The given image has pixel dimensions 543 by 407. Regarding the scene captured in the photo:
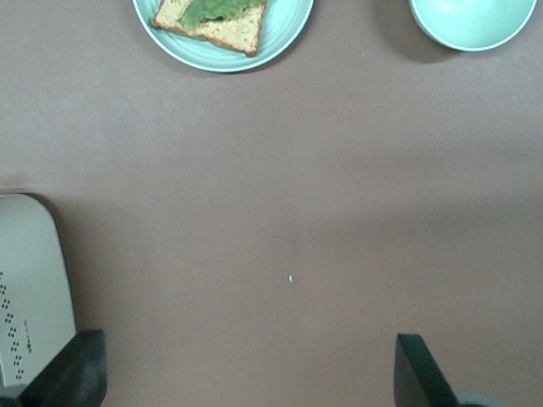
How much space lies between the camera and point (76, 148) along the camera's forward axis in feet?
1.827

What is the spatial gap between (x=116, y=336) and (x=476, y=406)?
54.5 cm

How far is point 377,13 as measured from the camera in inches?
21.11

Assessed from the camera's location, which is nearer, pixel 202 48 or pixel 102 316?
pixel 202 48

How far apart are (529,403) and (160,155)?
541 mm

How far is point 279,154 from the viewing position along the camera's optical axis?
0.560 m

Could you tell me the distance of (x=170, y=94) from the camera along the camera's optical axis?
21.58 inches

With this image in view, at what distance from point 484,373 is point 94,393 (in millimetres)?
572

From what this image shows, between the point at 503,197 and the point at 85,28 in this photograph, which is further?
the point at 503,197

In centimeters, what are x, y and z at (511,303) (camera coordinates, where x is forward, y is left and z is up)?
(59.1, -29.0, -12.0)

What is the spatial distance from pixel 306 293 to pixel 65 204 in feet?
0.974

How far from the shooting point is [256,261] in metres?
0.580

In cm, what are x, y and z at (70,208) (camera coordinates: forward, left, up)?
(56.8, 23.0, -0.5)

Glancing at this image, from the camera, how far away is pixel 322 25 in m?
0.538

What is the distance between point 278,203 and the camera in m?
0.569

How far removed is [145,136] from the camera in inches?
21.87

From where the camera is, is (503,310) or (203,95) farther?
(503,310)

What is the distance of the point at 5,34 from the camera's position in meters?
0.535

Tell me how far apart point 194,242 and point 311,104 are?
208 mm

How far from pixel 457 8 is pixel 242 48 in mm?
242

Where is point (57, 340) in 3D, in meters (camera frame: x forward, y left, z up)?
(0.528, 0.225, -0.143)
